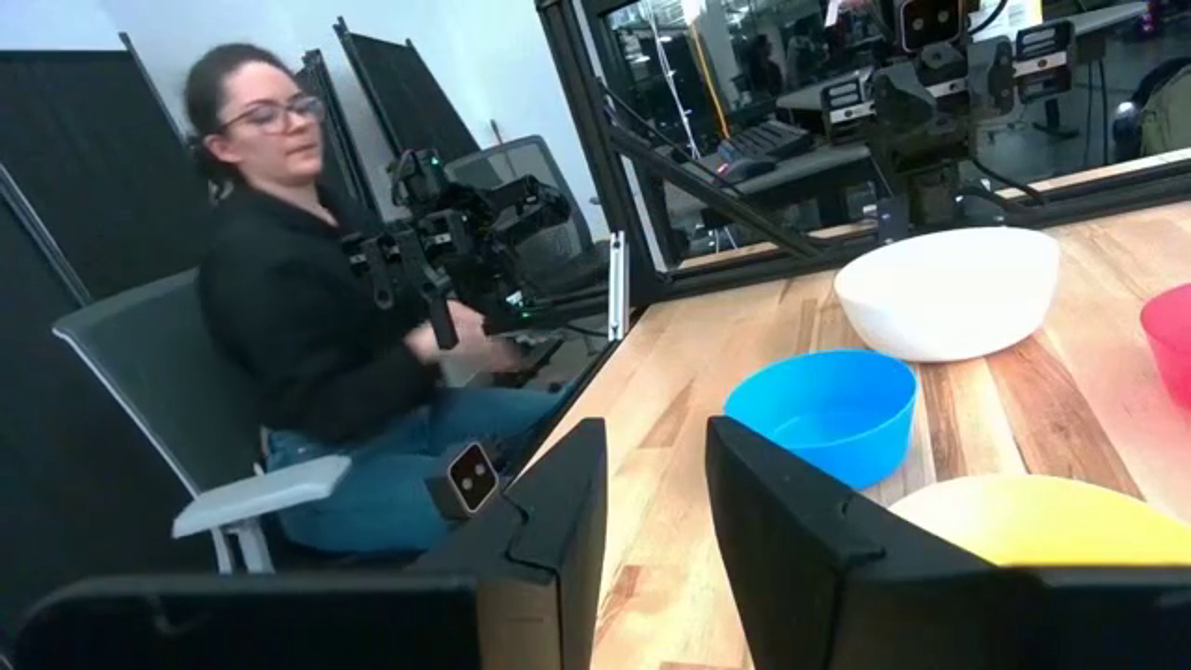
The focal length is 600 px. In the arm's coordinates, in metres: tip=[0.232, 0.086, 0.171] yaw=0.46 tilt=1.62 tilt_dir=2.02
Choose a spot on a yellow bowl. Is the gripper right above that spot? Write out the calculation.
Yellow bowl: pixel (1043, 522)
Going straight down, the gripper lands: below the image
Gap right in the image ≈ 0.136 m
Gap up in the image ≈ 0.120 m
Image right, in the arm's axes = (cos(yaw), sin(yaw)) = (cos(0.46), sin(0.46)) = (0.896, 0.444)
Image up, in the arm's axes = (-sin(yaw), cos(yaw)) = (-0.444, 0.896)
Move = gap right × image right + gap up × image up = 0.136 × (0.896, 0.444) + 0.120 × (-0.444, 0.896) = (0.069, 0.168) m
New position = tip + move = (0.232, 0.086) + (0.069, 0.168) = (0.301, 0.254) m
Length of the move = √(0.069² + 0.168²) = 0.182 m
Lined up (within 0.02 m)? 0.182 ≥ 0.02, so no
